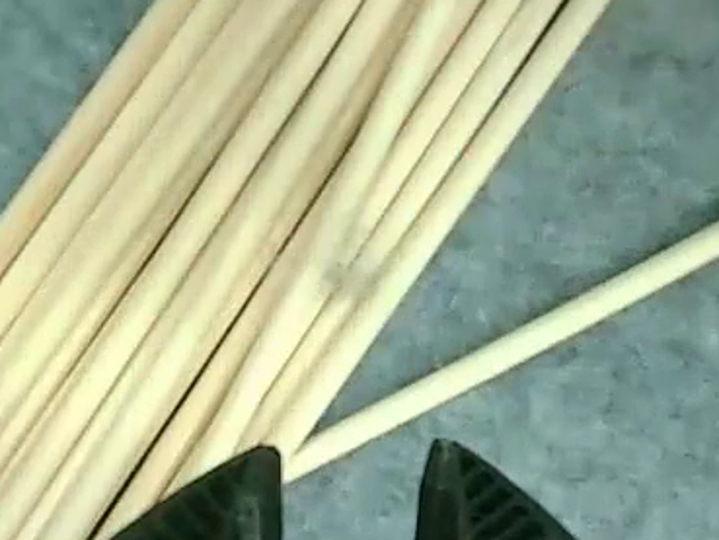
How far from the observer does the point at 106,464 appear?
6.32 inches

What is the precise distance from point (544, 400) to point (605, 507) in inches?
0.99

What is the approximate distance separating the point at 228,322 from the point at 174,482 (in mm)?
31

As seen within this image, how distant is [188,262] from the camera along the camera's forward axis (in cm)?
16.2

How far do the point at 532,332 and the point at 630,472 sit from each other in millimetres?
35

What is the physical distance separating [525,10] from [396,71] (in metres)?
0.027

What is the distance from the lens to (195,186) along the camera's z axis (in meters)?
0.165

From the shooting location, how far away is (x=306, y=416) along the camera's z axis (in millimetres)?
163

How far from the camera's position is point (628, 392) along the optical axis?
0.569 ft

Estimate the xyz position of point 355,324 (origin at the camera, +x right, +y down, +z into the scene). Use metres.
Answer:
(-0.001, 0.010, 0.165)

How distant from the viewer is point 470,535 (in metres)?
0.105

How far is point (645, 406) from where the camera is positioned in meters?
0.174

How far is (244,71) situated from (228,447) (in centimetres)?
7.0

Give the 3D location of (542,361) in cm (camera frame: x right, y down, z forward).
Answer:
(3.6, 1.8, 17.2)

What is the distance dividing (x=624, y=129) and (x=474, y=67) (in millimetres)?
32

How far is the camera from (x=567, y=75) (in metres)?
0.171

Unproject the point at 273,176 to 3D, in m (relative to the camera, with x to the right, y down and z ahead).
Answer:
(-0.016, -0.017, 0.164)

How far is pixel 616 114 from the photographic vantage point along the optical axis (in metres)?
0.172
